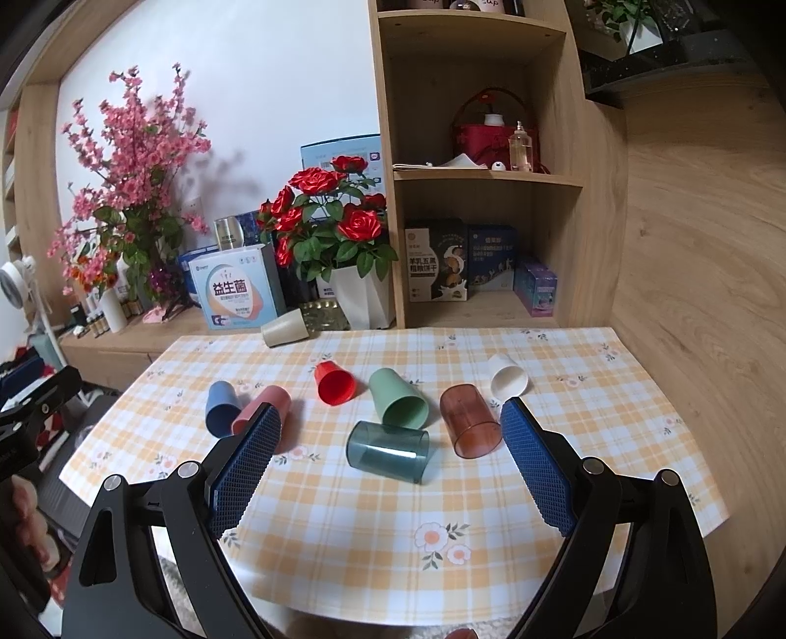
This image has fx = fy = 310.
Q1. If a gripper meant to grasp the rightmost of the green cup at (x=388, y=451) or the white cup at (x=509, y=378) in the image slipped onto the other one, which did it end up grasping?
A1. the green cup

Q2. If the white cup at (x=509, y=378) were slid straight toward the green cup at (x=388, y=451), would it move right or left across the image?
A2. left

